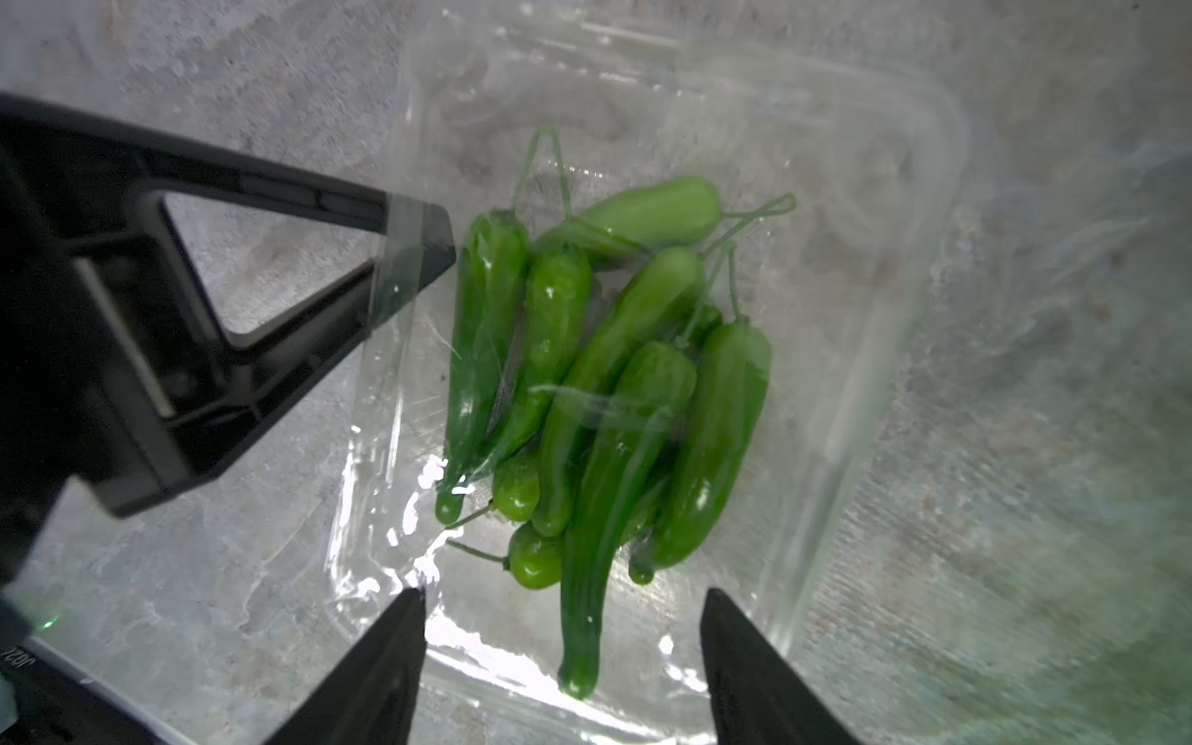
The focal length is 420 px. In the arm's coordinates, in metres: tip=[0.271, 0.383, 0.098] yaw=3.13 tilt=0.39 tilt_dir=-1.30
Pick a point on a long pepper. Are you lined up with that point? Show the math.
Long pepper: at (600, 514)
Where the gripper would land: (589, 537)
Gap right in the image ≈ 0.003 m
Gap up in the image ≈ 0.007 m
Image right, in the arm's axes = (cos(yaw), sin(yaw)) = (cos(3.13), sin(3.13)) = (-1.000, 0.012)
Image up, in the arm's axes = (-sin(yaw), cos(yaw)) = (-0.012, -1.000)
Move = gap right * image right + gap up * image up = 0.003 * (-1.000, 0.012) + 0.007 * (-0.012, -1.000) = (-0.003, -0.007) m
Target = tip + move = (0.271, 0.383) + (-0.003, -0.007) = (0.268, 0.376) m
Length of the move = sqrt((-0.003)^2 + (-0.007)^2) = 0.008 m
Lined up (within 0.02 m)? 0.008 < 0.02, so yes
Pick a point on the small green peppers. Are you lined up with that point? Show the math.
Small green peppers: at (580, 361)
Where the gripper would land: (589, 537)
Gap right in the image ≈ -0.005 m
Gap up in the image ≈ 0.050 m
Image right, in the arm's axes = (cos(yaw), sin(yaw)) = (cos(3.13), sin(3.13)) = (-1.000, 0.012)
Image up, in the arm's axes = (-sin(yaw), cos(yaw)) = (-0.012, -1.000)
Move = gap right * image right + gap up * image up = -0.005 * (-1.000, 0.012) + 0.050 * (-0.012, -1.000) = (0.004, -0.050) m
Target = tip + move = (0.271, 0.383) + (0.004, -0.050) = (0.275, 0.333) m
Length of the move = sqrt(0.004^2 + (-0.050)^2) = 0.050 m
Lined up (within 0.02 m)? 0.050 >= 0.02, so no
